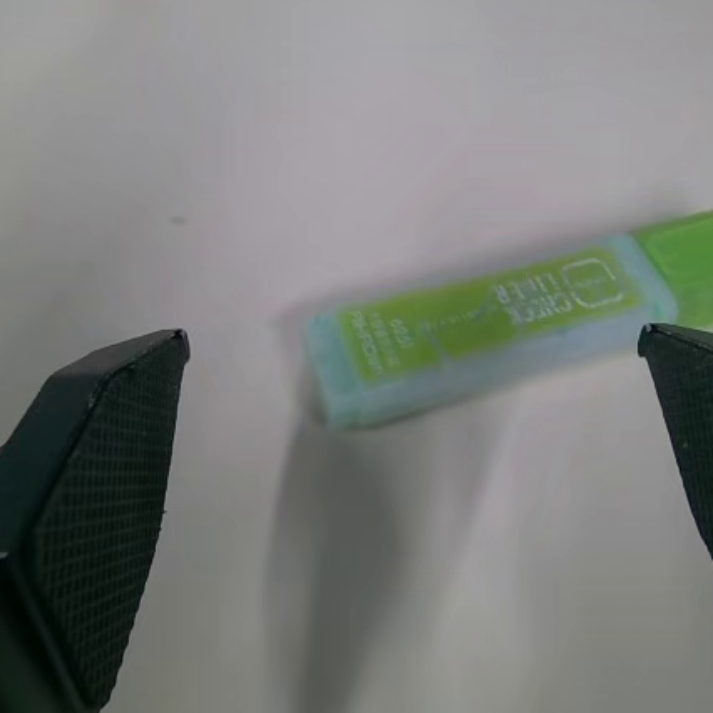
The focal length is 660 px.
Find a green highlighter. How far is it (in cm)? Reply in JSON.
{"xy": [546, 317], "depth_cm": 14.1}
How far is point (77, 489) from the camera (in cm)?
6.4
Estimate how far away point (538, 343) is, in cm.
14.2
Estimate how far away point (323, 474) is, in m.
0.131
